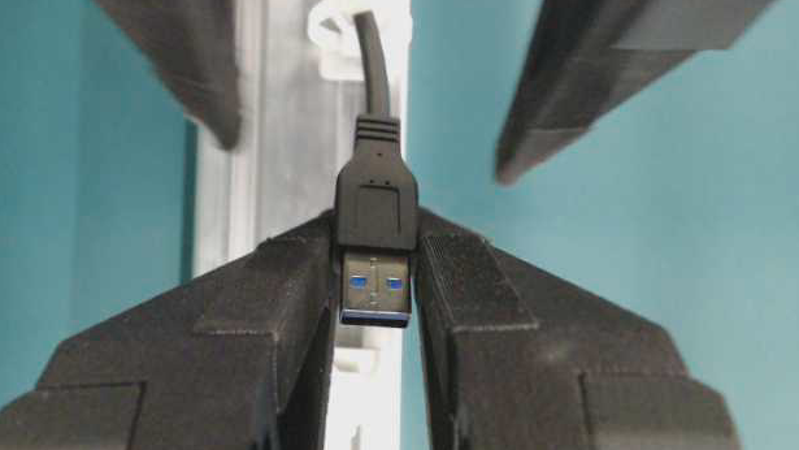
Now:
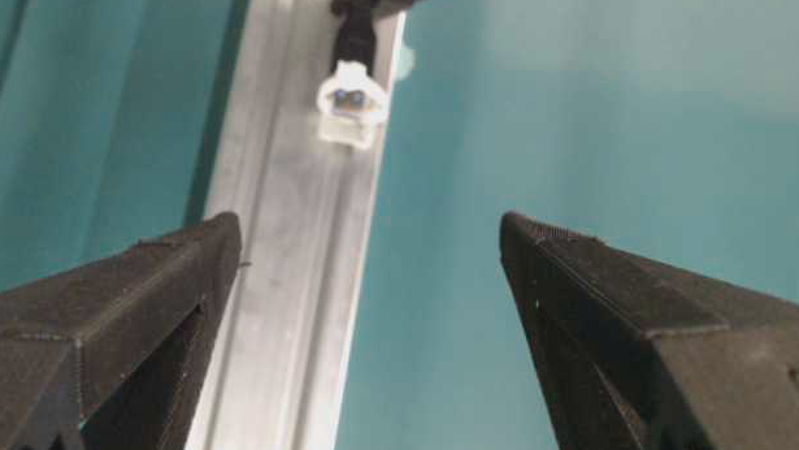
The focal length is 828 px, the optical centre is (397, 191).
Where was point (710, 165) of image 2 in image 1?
out of view
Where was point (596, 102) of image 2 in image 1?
[673, 251]
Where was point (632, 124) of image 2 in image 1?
[724, 273]
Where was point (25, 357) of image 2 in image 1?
on the gripper
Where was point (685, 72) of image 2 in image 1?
[791, 184]
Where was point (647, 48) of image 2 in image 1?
[736, 161]
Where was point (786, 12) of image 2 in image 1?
out of view
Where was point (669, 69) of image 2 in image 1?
[769, 185]
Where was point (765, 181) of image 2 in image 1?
out of view
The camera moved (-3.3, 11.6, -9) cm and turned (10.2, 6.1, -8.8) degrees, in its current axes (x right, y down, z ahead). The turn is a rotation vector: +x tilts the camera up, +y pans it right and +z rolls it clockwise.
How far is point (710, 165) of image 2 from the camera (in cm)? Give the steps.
Same point in image 1: out of view, so can't triangulate
Depth by eye ~ 35.4 cm
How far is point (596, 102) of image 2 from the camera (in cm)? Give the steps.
Same point in image 1: (673, 251)
Lens distortion: small
Without the rotation = (673, 251) rotated by (-10.2, -6.1, 8.8) degrees = (562, 434)
Parallax in y = 434 - 102 = 332 px
Pixels from centre = 434 - 191 = 243 px
Depth = (focal length * move down - pixels from centre * move ahead) / parallax = (828 * 11.6 - 243 * (-9)) / 332 = (9604.8 - (-2187)) / 332 = 11791.8 / 332 = 35.5 cm
